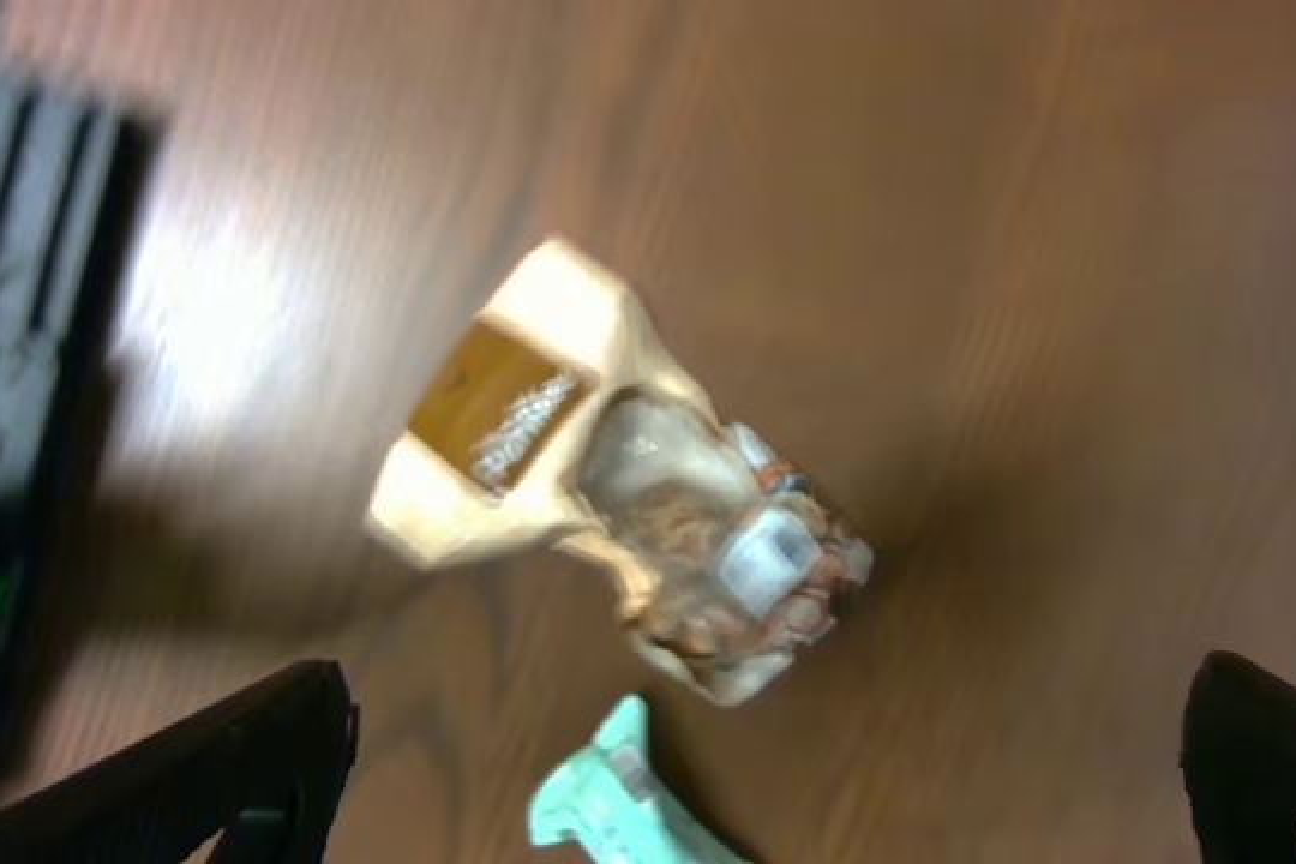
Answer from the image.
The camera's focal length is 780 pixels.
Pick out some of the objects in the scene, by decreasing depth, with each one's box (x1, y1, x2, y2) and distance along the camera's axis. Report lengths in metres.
- mint green plastic object: [528, 696, 744, 864], 0.352 m
- beige snack packet: [370, 240, 871, 706], 0.332 m

